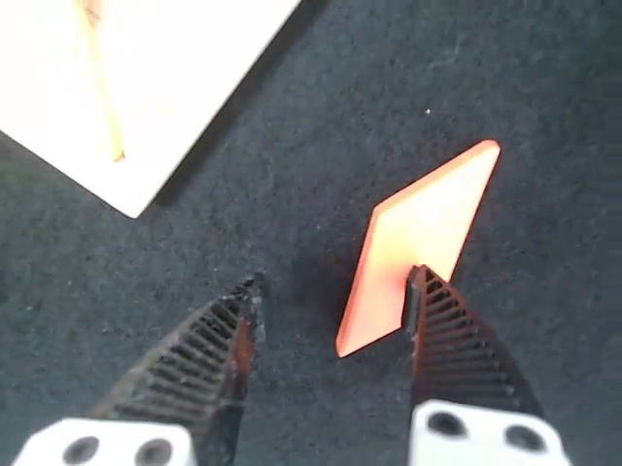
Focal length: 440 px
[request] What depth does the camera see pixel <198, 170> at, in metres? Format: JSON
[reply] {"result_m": 0.121}
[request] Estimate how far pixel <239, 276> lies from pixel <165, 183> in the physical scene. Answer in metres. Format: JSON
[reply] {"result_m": 0.035}
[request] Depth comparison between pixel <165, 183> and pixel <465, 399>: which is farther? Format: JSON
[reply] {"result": "pixel <165, 183>"}
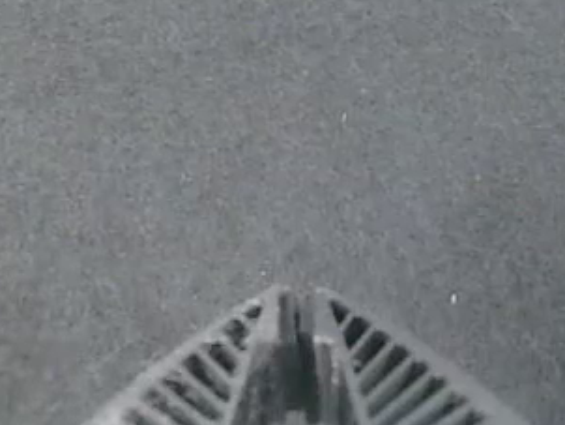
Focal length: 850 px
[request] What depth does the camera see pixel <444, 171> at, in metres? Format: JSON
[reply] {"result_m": 0.181}
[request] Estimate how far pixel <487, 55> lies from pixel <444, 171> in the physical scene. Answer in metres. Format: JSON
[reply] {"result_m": 0.029}
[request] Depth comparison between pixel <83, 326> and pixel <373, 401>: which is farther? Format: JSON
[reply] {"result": "pixel <83, 326>"}
